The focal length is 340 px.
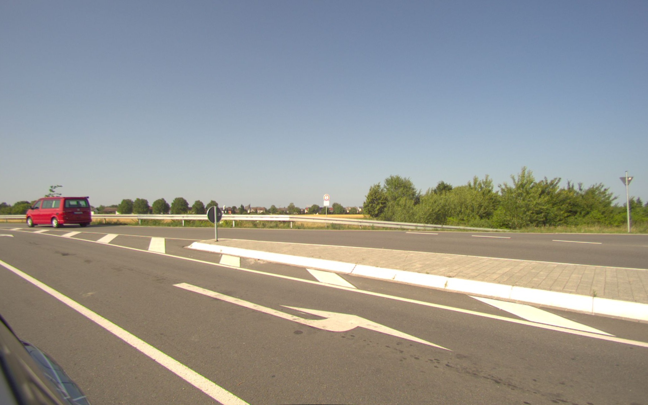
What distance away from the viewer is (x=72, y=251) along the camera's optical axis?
35.8ft

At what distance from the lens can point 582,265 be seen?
715 centimetres

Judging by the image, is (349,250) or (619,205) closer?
(349,250)

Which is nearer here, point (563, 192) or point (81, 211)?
point (81, 211)

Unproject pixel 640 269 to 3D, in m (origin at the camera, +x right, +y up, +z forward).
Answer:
(6.39, -1.33, 6.70)

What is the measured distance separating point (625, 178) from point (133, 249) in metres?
23.4

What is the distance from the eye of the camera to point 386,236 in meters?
14.7

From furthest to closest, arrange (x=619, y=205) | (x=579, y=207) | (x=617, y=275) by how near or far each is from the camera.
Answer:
(x=619, y=205) > (x=579, y=207) > (x=617, y=275)

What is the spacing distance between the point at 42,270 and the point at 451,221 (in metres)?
32.0

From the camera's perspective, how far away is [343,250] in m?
9.26

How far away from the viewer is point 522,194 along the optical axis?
29885mm

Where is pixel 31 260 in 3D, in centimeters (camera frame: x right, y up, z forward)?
(-790, -158, 926)

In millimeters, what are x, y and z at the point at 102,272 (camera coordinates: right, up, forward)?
(-4798, -1546, 7476)

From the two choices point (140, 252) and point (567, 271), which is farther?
point (140, 252)

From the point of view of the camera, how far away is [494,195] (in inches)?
1466

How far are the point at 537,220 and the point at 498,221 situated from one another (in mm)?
3024

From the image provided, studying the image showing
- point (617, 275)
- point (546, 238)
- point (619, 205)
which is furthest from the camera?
point (619, 205)

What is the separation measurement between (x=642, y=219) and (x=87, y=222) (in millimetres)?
46035

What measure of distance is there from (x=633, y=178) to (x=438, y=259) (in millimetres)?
16702

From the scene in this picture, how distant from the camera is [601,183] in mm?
40022

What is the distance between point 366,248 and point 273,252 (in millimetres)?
3338

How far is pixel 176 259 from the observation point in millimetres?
9171

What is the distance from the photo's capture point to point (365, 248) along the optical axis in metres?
9.66
